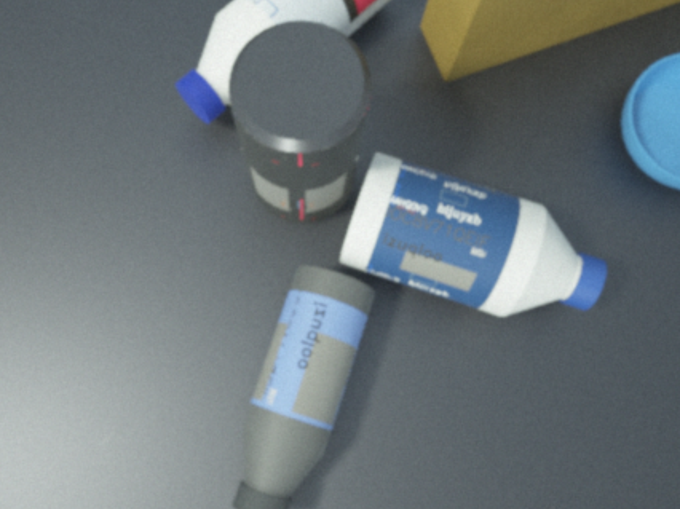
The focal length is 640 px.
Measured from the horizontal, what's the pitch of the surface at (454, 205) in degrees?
14 degrees
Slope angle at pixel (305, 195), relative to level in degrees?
90 degrees
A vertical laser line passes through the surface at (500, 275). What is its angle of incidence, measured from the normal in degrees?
36 degrees
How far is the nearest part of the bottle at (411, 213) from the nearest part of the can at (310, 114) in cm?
0.8 centimeters
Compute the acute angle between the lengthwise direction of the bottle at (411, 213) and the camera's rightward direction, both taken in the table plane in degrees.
18 degrees
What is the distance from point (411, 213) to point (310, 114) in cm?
8.2 centimeters
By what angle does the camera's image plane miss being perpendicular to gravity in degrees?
14 degrees
